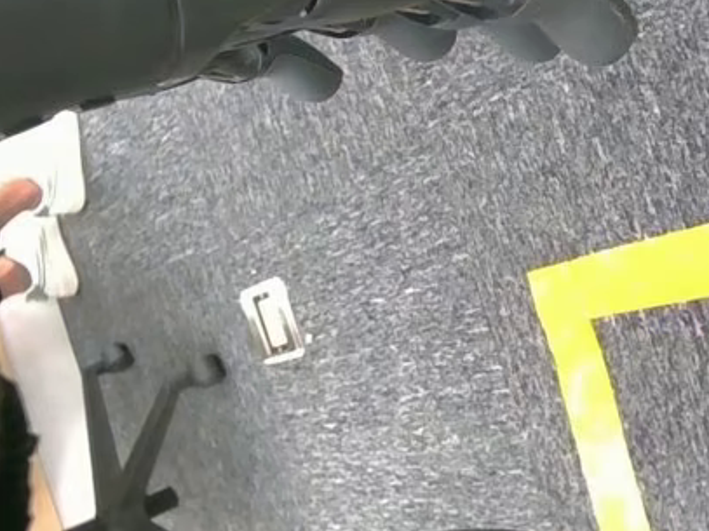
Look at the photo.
how about the spot at (621,235), is it farther than 1 m from the camera
(Y/N)
Answer: N
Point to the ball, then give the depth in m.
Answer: not in frame
Give a pixel on the grey carpet, and its distance along the optical axis in m.
Answer: (422,241), 0.743 m
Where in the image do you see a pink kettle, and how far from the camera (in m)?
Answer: no pink kettle in view
If you measured from the camera, would the spot at (631,127) or the spot at (291,120) be closer?
Answer: the spot at (631,127)
